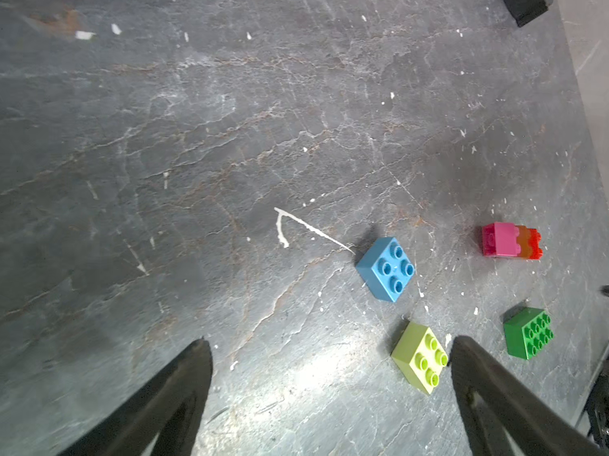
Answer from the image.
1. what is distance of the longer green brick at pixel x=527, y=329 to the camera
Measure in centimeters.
28.9
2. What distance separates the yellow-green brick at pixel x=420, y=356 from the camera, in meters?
0.197
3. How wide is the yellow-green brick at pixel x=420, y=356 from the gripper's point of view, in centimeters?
3.8
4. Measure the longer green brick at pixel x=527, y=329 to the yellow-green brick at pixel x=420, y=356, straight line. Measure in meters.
0.174
